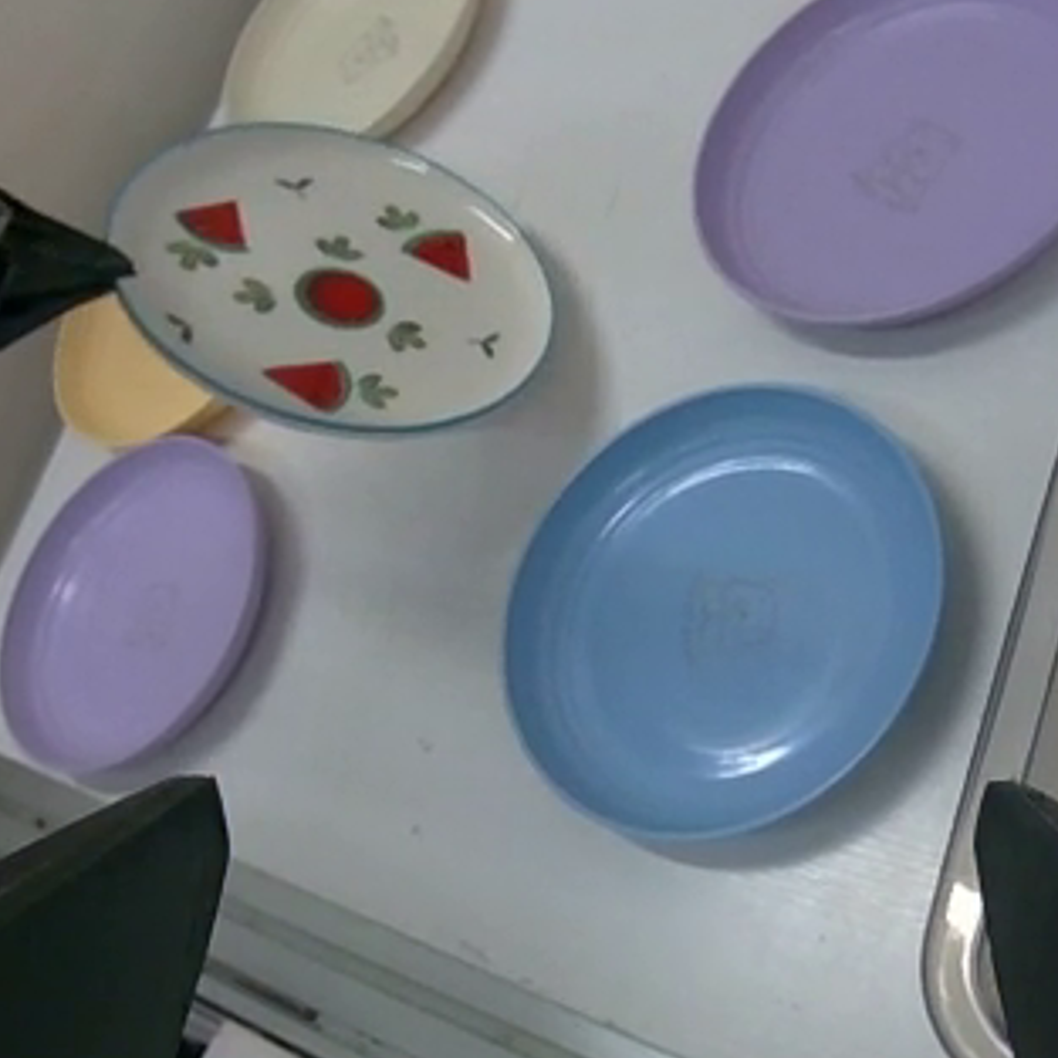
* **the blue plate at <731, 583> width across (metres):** 0.20
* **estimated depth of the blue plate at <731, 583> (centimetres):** 56
